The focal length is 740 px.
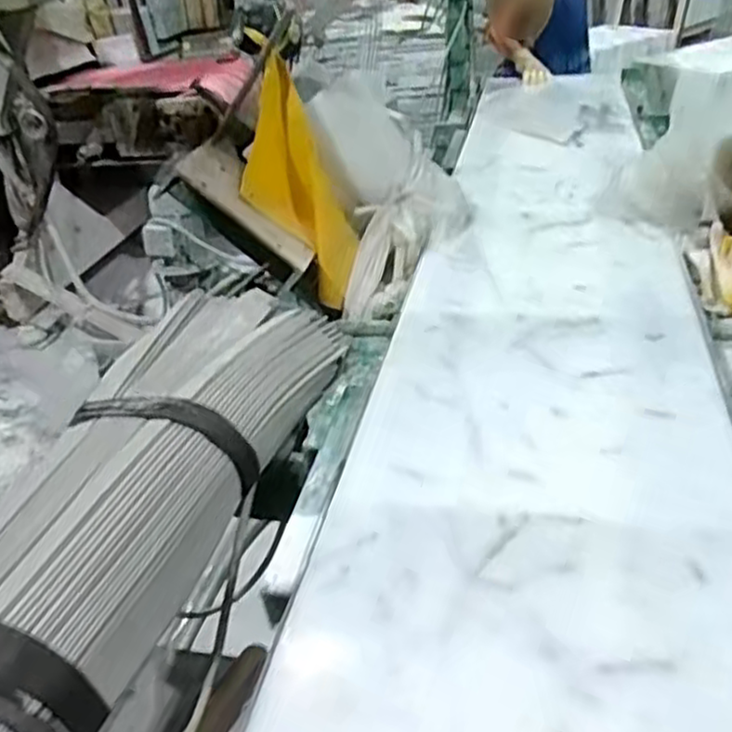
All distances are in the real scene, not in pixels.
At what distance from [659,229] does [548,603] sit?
882 millimetres

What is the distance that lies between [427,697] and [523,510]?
0.821 ft

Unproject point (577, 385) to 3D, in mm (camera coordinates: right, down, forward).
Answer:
(286, 27, 1001)

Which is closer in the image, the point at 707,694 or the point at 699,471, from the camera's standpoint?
the point at 707,694

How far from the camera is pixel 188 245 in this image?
2.19 meters

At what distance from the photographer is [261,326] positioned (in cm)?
125.2

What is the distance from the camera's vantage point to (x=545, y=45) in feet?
8.81

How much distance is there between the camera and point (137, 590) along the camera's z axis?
2.932ft

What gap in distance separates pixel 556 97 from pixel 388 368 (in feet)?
5.12

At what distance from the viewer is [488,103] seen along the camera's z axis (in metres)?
2.38

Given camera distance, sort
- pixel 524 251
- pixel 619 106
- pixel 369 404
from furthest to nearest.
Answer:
pixel 619 106, pixel 524 251, pixel 369 404

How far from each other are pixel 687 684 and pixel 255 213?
1047mm

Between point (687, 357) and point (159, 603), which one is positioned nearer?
point (159, 603)

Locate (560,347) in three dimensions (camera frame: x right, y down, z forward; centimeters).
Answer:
(28.4, -2.6, 108.2)

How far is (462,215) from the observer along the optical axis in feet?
4.79

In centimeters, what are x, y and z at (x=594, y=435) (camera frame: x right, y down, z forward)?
(27.8, 8.4, 90.3)

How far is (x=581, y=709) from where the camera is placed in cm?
60.5

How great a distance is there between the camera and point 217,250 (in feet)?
7.34

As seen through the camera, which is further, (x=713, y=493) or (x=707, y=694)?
(x=713, y=493)

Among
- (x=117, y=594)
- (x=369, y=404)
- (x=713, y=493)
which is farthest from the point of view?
(x=369, y=404)

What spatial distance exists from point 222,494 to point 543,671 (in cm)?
52.7

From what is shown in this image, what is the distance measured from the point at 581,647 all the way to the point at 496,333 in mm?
566

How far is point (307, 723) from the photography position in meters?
0.60
